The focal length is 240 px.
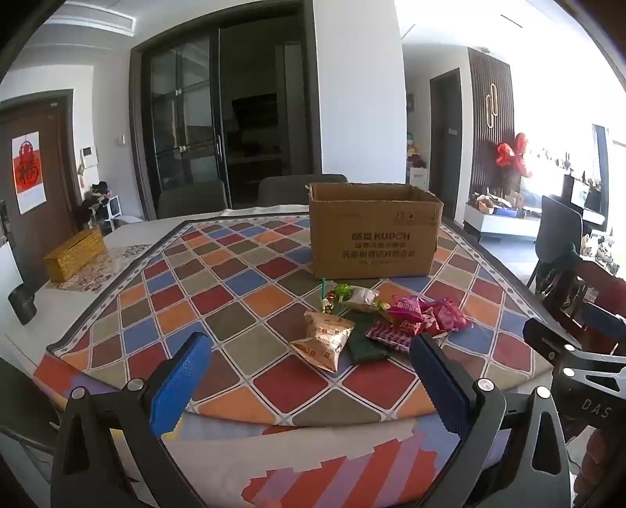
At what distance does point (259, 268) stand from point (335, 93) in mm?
1402

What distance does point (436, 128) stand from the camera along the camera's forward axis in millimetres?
2816

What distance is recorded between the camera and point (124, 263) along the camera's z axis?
0.565m

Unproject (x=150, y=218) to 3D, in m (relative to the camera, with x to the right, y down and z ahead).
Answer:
(-1.410, -0.421, 1.760)

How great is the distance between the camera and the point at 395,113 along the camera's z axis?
1.321 metres

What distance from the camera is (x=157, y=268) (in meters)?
0.518

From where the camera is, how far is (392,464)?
0.156 meters

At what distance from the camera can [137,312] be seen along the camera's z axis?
371 mm

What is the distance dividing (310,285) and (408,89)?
4636mm

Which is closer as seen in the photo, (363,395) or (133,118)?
(363,395)

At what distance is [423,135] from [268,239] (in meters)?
3.783

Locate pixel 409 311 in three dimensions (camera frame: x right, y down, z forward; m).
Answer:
(0.138, 0.064, 0.312)

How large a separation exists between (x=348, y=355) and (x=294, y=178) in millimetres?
801

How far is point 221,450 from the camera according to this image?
175mm

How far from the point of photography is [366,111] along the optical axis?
4.360 feet

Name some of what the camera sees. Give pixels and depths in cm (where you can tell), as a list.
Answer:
- open cardboard box (374, 231): 38.6 cm
- yellow woven box (74, 254)
- red-checked packet (389, 336): 29.1 cm
- dark cup (22, 303)
- gold bag (325, 338): 27.0 cm
- dark green packet (368, 340): 29.4 cm

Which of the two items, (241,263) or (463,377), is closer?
(463,377)

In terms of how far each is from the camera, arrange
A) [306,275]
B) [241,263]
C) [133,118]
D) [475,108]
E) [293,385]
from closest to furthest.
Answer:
[293,385] < [306,275] < [241,263] < [133,118] < [475,108]
